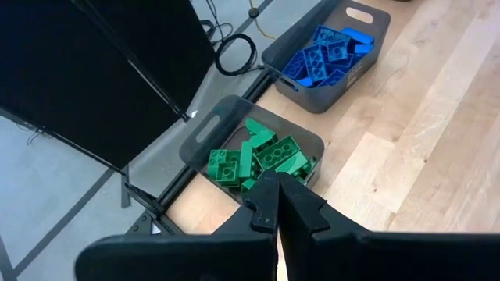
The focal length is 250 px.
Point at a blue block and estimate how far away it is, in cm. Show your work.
Pixel: (313, 51)
Endpoints: (313, 45), (319, 80)
Apparent size = sqrt((319 - 313)^2 + (80 - 45)^2) = 36 px
Real size: about 6.7 cm
Distance = focal length * real size / apparent size = 250 * 6.7 / 36 = 46.5 cm
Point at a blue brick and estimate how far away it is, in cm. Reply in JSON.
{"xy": [294, 70], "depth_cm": 48.2}
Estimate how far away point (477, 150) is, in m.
0.355
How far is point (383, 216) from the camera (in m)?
0.350
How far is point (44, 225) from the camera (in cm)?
163.4
